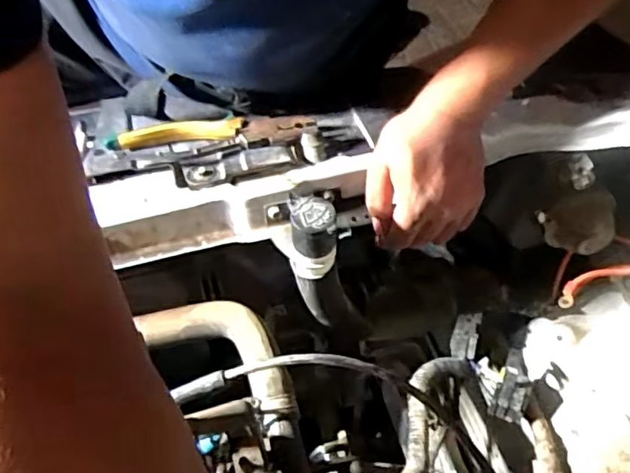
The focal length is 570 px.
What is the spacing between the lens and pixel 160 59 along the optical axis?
0.484 metres

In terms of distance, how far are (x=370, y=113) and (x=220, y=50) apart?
0.186 m

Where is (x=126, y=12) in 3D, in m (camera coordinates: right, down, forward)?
(-0.150, -0.179, 0.444)

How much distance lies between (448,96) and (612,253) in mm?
282

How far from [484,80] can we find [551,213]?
191 millimetres

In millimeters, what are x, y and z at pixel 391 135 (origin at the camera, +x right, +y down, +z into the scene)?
(68, -92, 507)

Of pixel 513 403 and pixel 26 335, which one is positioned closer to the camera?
pixel 26 335

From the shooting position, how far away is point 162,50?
466 millimetres

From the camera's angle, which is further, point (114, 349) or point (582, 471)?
point (582, 471)

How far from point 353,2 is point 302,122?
0.176 metres

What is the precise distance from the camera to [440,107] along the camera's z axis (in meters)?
0.486

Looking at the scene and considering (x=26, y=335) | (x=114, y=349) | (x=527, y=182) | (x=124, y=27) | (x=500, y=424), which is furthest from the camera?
(x=500, y=424)

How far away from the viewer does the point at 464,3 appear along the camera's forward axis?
2.369 m

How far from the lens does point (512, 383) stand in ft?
1.947

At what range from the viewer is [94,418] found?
0.827 feet

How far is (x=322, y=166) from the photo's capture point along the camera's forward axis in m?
0.523

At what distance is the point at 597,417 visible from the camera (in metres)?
0.586

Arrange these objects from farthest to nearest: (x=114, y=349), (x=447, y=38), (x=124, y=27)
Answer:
1. (x=447, y=38)
2. (x=124, y=27)
3. (x=114, y=349)

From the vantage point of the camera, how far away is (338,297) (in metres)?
0.607

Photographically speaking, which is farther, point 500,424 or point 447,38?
point 447,38

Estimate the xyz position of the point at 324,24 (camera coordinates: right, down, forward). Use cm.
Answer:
(0.7, -15.6, 40.9)

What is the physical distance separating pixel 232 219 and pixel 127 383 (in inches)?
10.50

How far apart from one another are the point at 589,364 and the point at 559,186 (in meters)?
0.191
